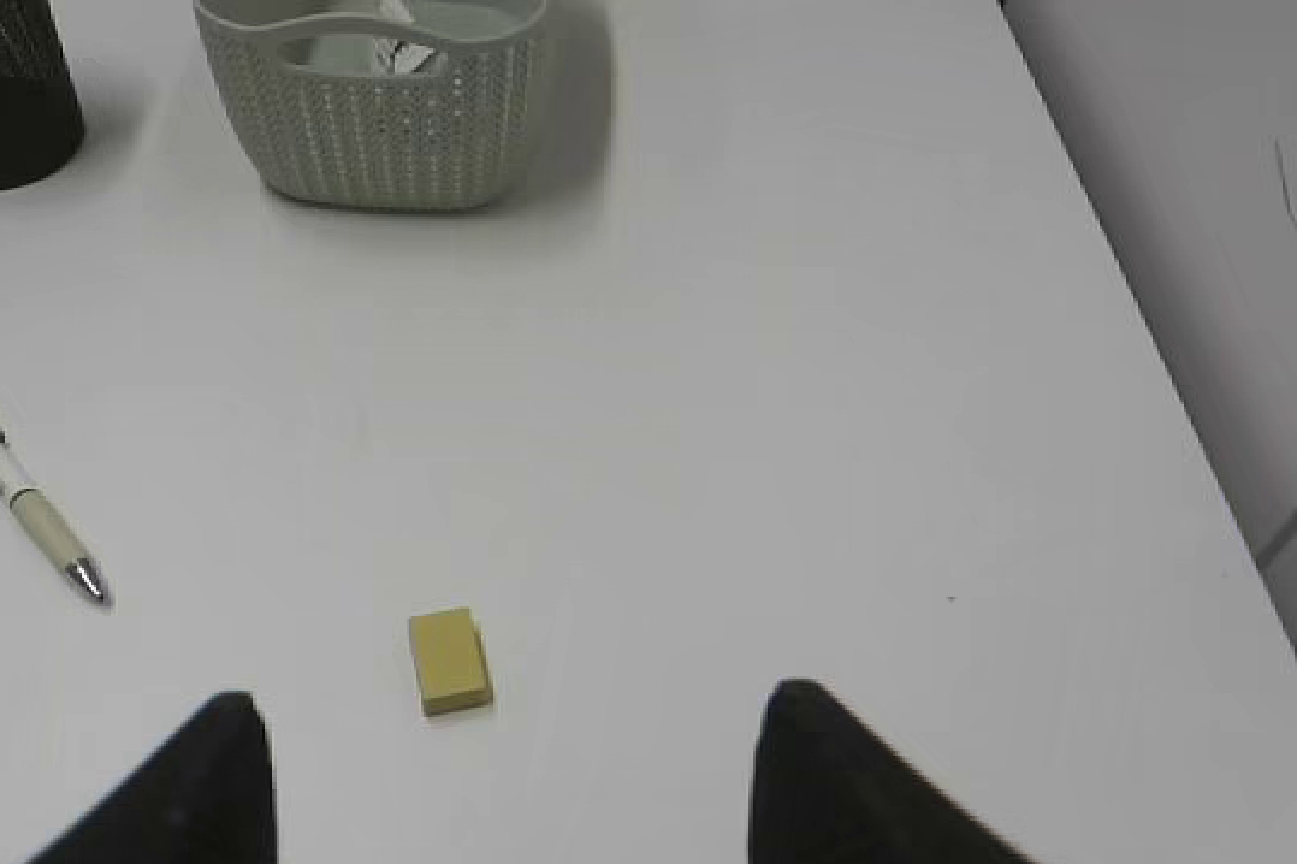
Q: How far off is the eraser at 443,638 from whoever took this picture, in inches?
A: Roughly 15.0 inches
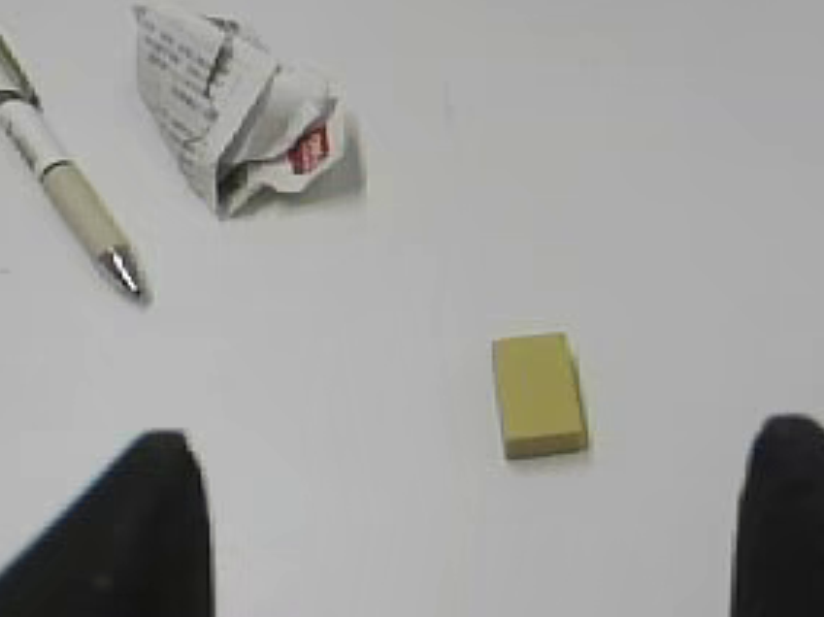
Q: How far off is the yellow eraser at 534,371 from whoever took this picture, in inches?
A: Roughly 15.0 inches
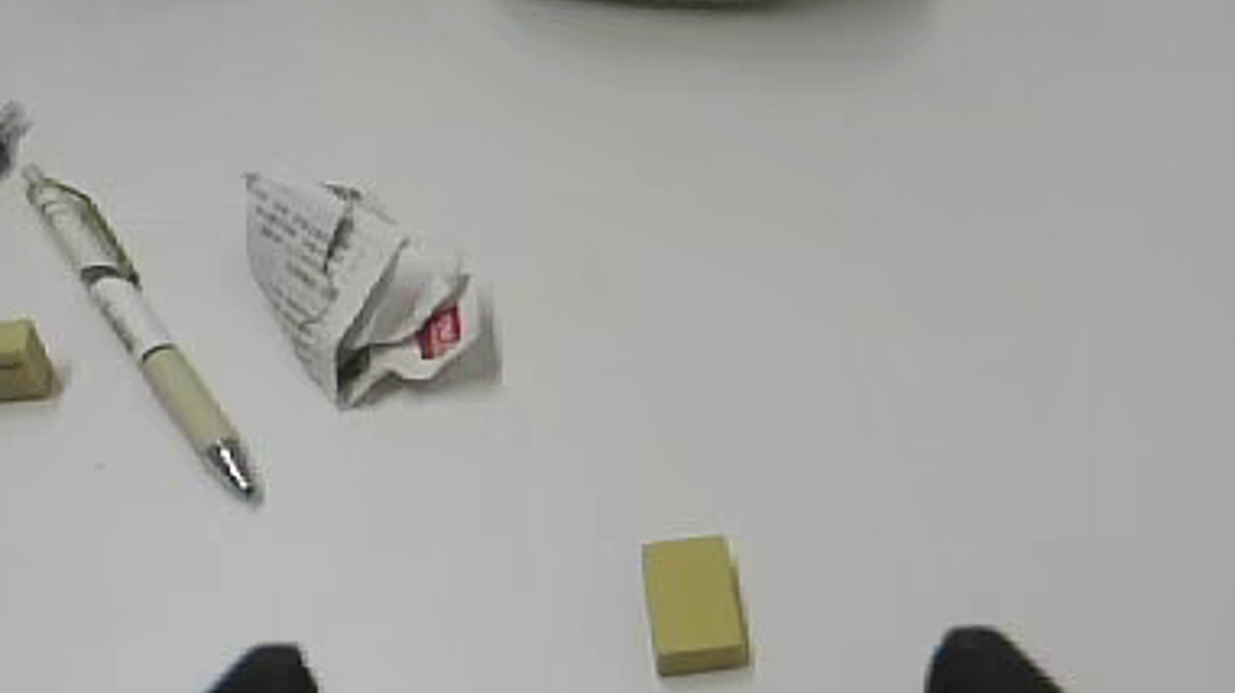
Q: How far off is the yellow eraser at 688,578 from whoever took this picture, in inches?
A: Roughly 15.1 inches
